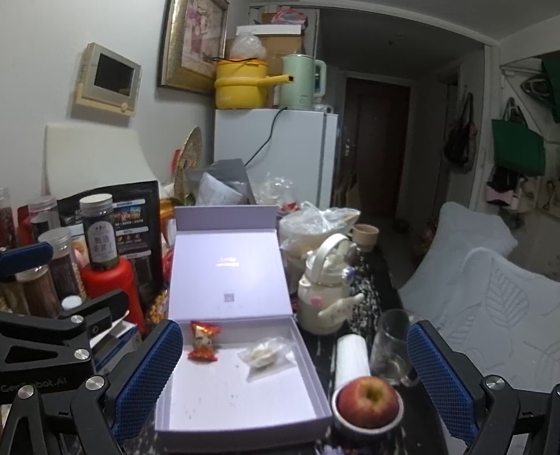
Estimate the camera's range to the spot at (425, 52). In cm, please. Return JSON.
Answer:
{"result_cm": 203.4}
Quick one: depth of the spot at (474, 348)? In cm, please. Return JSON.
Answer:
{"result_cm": 41.3}
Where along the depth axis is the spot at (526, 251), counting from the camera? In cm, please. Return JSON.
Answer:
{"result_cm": 159.6}
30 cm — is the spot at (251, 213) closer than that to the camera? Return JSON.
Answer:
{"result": false}
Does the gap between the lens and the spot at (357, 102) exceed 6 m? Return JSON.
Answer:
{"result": false}
